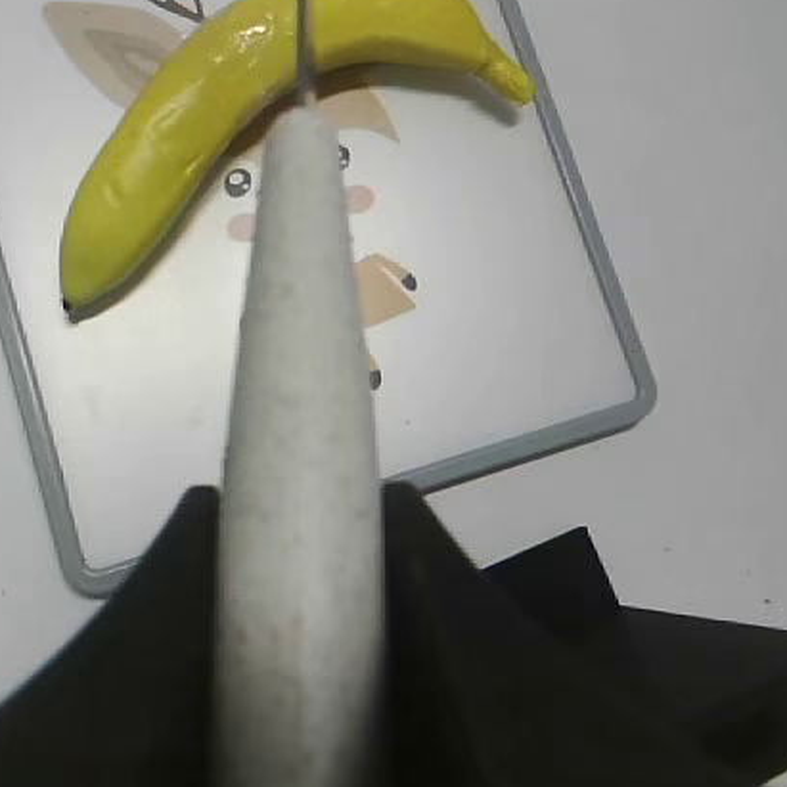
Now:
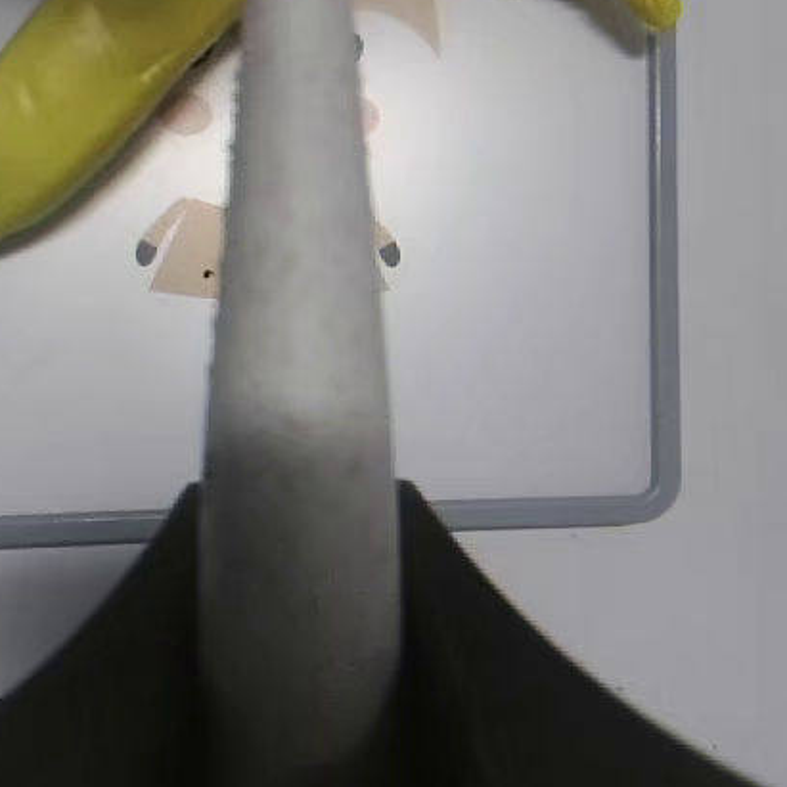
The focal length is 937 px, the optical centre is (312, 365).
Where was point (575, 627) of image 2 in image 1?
[618, 511]
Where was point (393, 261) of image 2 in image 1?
[412, 286]
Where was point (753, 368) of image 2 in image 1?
[676, 297]
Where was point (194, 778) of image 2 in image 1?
on the gripper
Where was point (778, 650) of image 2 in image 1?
[764, 488]
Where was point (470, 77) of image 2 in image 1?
[425, 155]
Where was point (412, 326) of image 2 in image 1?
[439, 328]
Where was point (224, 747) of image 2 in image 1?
on the gripper
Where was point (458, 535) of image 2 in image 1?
[515, 467]
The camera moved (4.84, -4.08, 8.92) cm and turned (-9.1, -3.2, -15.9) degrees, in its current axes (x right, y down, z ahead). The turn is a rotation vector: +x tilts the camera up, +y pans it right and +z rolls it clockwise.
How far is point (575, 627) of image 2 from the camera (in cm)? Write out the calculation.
In image 1: (618, 511)
Lens distortion: small
Without the rotation = (618, 511) rotated by (9.1, 3.2, 15.9) degrees = (638, 449)
Shift in y = 449 - 627 = -178 px
Pixels from centre = 449 - 365 = 84 px
Depth = (focal length * move down - pixels from centre * move ahead) / shift = (937 * (-4.08) - 84 * 8.92) / (-178) = (-3822.96 - 749.28) / (-178) = -4572.24 / (-178) = 25.7 cm
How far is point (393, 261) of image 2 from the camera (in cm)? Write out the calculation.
In image 1: (412, 286)
Lens distortion: small
Without the rotation = (412, 286) rotated by (9.1, 3.2, 15.9) degrees = (507, 173)
Shift in x = 507 - 393 = 114 px
Pixels from centre = 507 - 312 = 195 px
Depth = (focal length * move right - pixels from centre * move ahead) / shift = (937 * 4.84 - 195 * 8.92) / 114 = (4535.08 - 1739.4) / 114 = 2795.68 / 114 = 24.5 cm
